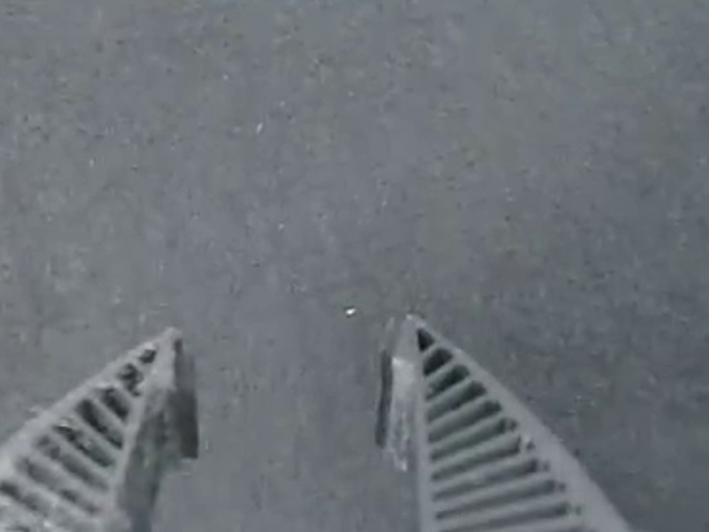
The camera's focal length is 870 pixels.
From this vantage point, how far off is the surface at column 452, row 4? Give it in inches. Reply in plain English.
The range from the camera to the surface at column 452, row 4 is 7.9 inches.
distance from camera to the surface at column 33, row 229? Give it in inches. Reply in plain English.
The camera is separated from the surface at column 33, row 229 by 7.3 inches.
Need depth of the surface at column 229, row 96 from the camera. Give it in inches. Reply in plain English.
In this image, the depth of the surface at column 229, row 96 is roughly 7.6 inches.
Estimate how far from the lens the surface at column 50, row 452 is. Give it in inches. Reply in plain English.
The depth of the surface at column 50, row 452 is 3.9 inches.
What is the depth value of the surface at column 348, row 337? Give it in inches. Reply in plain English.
The surface at column 348, row 337 appears at a camera distance of 7.1 inches.
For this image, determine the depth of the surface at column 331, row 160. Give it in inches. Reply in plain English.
From where the picture was taken, the surface at column 331, row 160 is about 7.5 inches away.
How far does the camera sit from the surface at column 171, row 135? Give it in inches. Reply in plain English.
Along the camera's viewing axis, the surface at column 171, row 135 is 7.5 inches out.
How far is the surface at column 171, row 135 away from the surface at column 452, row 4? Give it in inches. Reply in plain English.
The surface at column 171, row 135 and the surface at column 452, row 4 are 2.8 inches apart.
